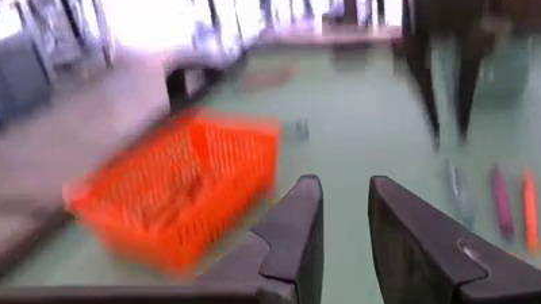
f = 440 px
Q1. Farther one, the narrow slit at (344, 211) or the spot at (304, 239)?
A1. The narrow slit at (344, 211) sits farther back.

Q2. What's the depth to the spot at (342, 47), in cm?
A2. Somewhere near 81.1 centimeters.

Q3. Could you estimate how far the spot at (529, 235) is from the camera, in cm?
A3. The camera is 32.0 centimeters from the spot at (529, 235).

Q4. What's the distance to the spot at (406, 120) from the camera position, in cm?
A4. It's roughly 52.8 centimeters from the lens.

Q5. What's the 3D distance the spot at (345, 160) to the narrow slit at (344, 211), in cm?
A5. That's roughly 9.1 centimeters.

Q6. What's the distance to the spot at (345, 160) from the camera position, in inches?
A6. Around 18.7 inches.

